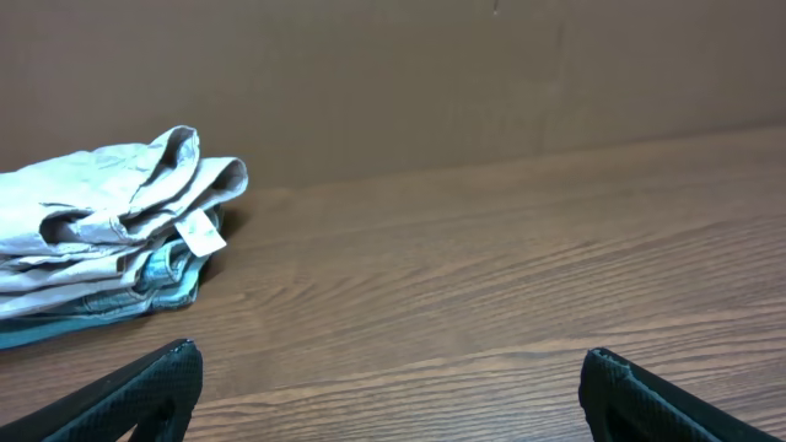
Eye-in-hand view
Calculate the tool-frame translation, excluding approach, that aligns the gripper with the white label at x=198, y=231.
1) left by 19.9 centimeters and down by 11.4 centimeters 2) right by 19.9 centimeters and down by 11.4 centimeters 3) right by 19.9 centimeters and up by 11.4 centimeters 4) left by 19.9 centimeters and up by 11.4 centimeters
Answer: 1)
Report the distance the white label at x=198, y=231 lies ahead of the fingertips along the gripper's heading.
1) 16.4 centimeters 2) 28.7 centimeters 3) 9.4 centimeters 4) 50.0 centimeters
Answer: 2)
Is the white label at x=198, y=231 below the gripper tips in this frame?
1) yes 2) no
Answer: 2)
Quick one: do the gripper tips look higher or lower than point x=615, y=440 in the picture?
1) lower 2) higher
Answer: 2)
